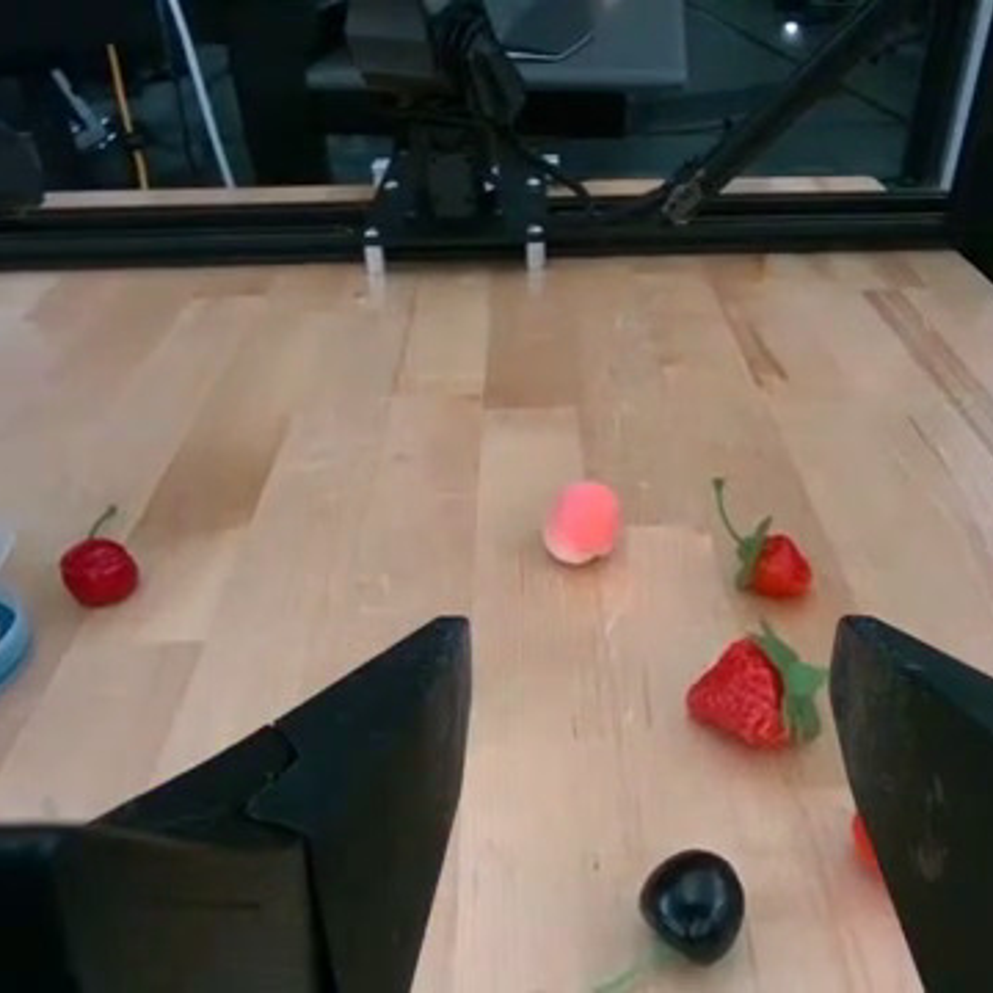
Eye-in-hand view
**Question:** Once the picture is rotated 180 degrees, which would have the larger top-origin y pixel value, the pink ball or the strawberry near (748, 699)?
**Answer:** The pink ball

**Question:** Of the pink ball or the strawberry near (748, 699), which one would someone be wrong to call the one on the right in this photo?
**Answer:** The pink ball

**Question:** If this picture were rotated 180 degrees, would the strawberry near (748, 699) end up to the right or left of the pink ball?
**Answer:** Left

